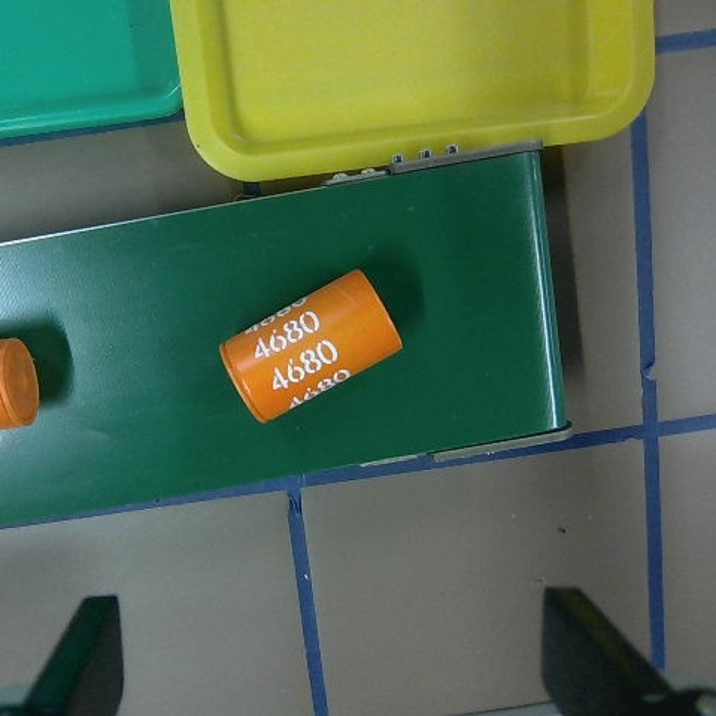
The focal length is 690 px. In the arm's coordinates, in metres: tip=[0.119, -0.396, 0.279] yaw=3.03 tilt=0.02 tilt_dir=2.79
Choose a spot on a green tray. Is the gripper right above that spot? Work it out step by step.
Green tray: pixel (121, 309)
Where the gripper would land: (292, 417)
Error right in the picture ≈ -0.089 m
Error up in the picture ≈ 0.061 m
Picture right, in the arm's axes = (cos(yaw), sin(yaw)) = (cos(3.03), sin(3.03)) = (-0.994, 0.111)
Picture up, in the arm's axes = (-sin(yaw), cos(yaw)) = (-0.111, -0.994)
Move = error right × picture right + error up × picture up = -0.089 × (-0.994, 0.111) + 0.061 × (-0.111, -0.994) = (0.082, -0.071) m
Target = tip + move = (0.119, -0.396) + (0.082, -0.071) = (0.201, -0.467) m
Distance to move = √(0.082² + (-0.071)²) = 0.108 m
Lined up (within 0.02 m)? 0.108 ≥ 0.02, so no
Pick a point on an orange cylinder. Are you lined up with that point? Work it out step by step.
Orange cylinder: pixel (337, 331)
Where the gripper would land: (292, 417)
Error right in the picture ≈ 0.023 m
Error up in the picture ≈ 0.050 m
Picture right, in the arm's axes = (cos(yaw), sin(yaw)) = (cos(3.03), sin(3.03)) = (-0.994, 0.111)
Picture up, in the arm's axes = (-sin(yaw), cos(yaw)) = (-0.111, -0.994)
Move = error right × picture right + error up × picture up = 0.023 × (-0.994, 0.111) + 0.050 × (-0.111, -0.994) = (-0.028, -0.047) m
Target = tip + move = (0.119, -0.396) + (-0.028, -0.047) = (0.091, -0.443) m
Distance to move = √((-0.028)² + (-0.047)²) = 0.055 m
Lined up (within 0.02 m)? 0.055 ≥ 0.02, so no
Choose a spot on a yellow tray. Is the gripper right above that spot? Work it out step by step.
Yellow tray: pixel (300, 88)
Where the gripper would land: (292, 417)
Error right in the picture ≈ 0.011 m
Error up in the picture ≈ 0.188 m
Picture right, in the arm's axes = (cos(yaw), sin(yaw)) = (cos(3.03), sin(3.03)) = (-0.994, 0.111)
Picture up, in the arm's axes = (-sin(yaw), cos(yaw)) = (-0.111, -0.994)
Move = error right × picture right + error up × picture up = 0.011 × (-0.994, 0.111) + 0.188 × (-0.111, -0.994) = (-0.032, -0.186) m
Target = tip + move = (0.119, -0.396) + (-0.032, -0.186) = (0.087, -0.582) m
Distance to move = √((-0.032)² + (-0.186)²) = 0.189 m
Lined up (within 0.02 m)? 0.189 ≥ 0.02, so no
